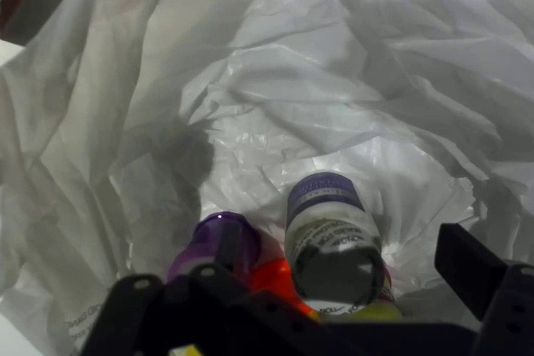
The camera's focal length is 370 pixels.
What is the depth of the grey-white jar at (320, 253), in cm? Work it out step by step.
Real size ≈ 4.2 cm
Edge pixels: (287, 262), (379, 239)
Size in pixels = √((379 - 287)² + (262 - 239)²) = 95 px
Depth = focal length × real size / size in pixels = 370 × 4.2 / 95 = 16.4 cm
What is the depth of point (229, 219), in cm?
23.8
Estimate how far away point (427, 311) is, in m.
0.254
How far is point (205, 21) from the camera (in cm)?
20.6
